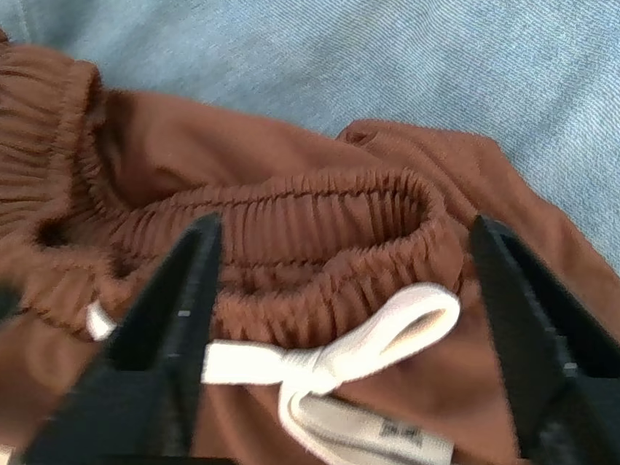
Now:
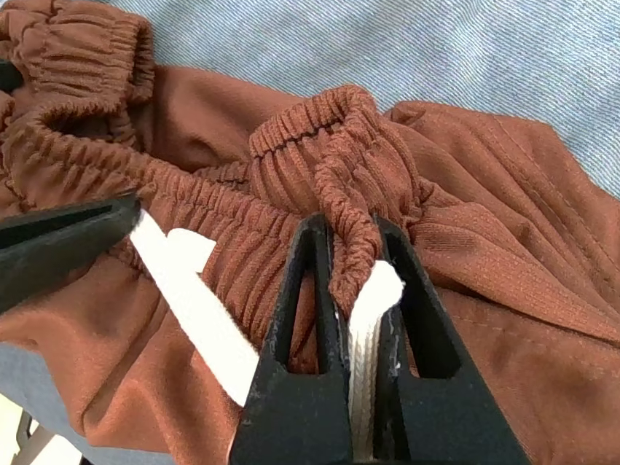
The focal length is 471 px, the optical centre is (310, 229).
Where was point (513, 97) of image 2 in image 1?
[461, 112]
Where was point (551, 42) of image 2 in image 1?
[495, 61]
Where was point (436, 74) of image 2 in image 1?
[389, 92]
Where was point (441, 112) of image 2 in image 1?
[394, 131]
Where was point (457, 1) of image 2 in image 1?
[406, 24]
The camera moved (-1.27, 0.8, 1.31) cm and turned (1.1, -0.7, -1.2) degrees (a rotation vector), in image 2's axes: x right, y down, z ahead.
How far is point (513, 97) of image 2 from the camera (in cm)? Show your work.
In image 1: (461, 112)
Lens distortion: small
Corrected for the turn = (461, 112) rotated by (-1.1, 0.7, 1.2) degrees = (469, 124)
Parallax in x = 469 − 513 = -44 px
Pixels from centre = 469 − 310 = 159 px
Depth = (focal length × move right − pixels from centre × move ahead) ÷ parallax = (471 × (-1.27) − 159 × 1.31) ÷ (-44) = (-598.17 − 208.29) ÷ (-44) = -806.46 ÷ (-44) = 18.3 cm
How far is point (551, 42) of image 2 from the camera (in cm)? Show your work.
In image 1: (495, 61)
Lens distortion: small
Corrected for the turn = (495, 61) rotated by (-1.1, 0.7, 1.2) degrees = (504, 74)
Parallax in x = 504 − 551 = -47 px
Pixels from centre = 504 − 310 = 194 px
Depth = (focal length × move right − pixels from centre × move ahead) ÷ parallax = (471 × (-1.27) − 194 × 1.31) ÷ (-47) = (-598.17 − 254.14) ÷ (-47) = -852.31 ÷ (-47) = 18.1 cm
